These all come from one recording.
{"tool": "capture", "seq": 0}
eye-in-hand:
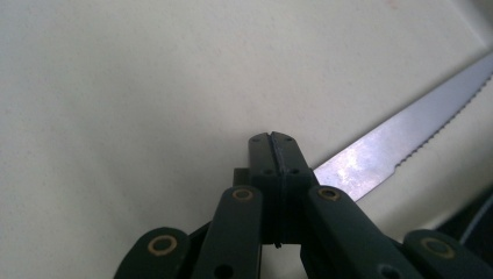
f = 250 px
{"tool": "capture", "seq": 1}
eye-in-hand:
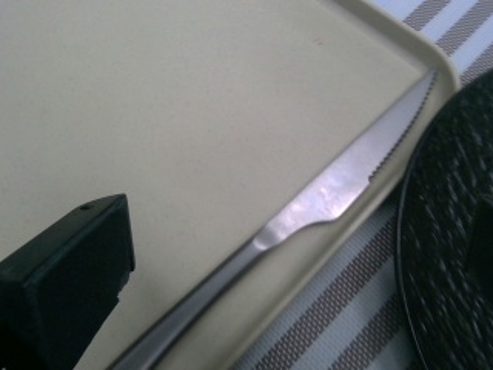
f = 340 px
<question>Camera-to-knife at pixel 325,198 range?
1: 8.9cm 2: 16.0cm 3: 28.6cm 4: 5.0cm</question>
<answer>2</answer>
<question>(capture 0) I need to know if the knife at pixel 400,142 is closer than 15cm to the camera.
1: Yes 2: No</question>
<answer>1</answer>
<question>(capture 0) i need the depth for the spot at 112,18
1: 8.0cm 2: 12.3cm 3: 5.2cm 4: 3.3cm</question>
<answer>2</answer>
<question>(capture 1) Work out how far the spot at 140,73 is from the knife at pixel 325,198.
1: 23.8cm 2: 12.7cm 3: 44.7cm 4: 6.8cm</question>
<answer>2</answer>
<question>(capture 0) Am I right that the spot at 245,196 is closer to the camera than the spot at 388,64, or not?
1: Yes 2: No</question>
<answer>1</answer>
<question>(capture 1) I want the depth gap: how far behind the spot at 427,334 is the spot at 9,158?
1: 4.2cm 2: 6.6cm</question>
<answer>2</answer>
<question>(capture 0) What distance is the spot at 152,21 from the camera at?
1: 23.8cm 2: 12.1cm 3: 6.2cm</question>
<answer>2</answer>
